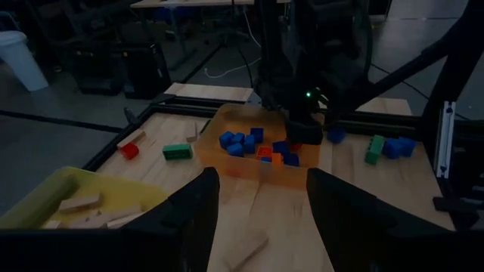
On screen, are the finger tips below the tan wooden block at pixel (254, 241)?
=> no
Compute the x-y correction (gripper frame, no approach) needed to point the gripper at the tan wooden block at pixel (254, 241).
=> right: 0.7 cm; down: 23.7 cm
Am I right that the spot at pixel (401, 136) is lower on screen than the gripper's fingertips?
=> no
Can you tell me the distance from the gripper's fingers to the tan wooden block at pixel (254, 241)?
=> 32.3 cm
